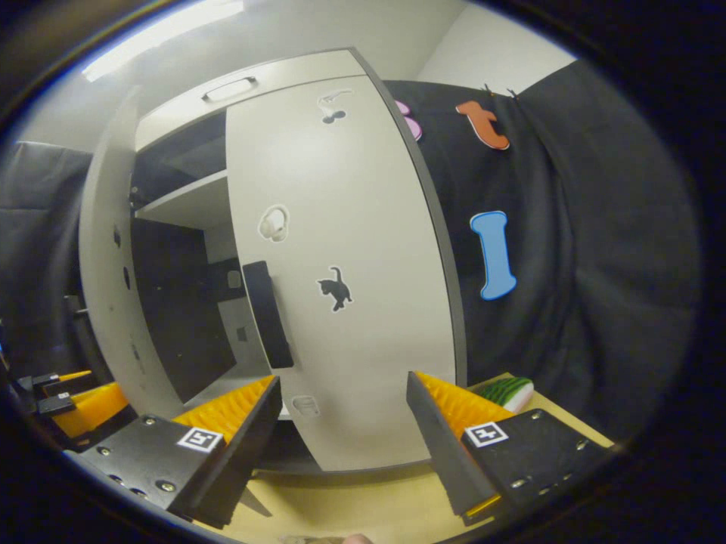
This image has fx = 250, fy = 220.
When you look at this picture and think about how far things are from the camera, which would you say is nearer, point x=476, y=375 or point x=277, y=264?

Closer: point x=277, y=264

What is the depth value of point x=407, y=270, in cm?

28.8 cm or so.

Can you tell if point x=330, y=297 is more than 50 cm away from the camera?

no

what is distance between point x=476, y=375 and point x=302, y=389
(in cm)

Looks like 61.2 cm.

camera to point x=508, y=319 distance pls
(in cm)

64.7 cm, roughly.

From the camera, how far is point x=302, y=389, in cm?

Point x=302, y=389 sits about 29.1 cm away.

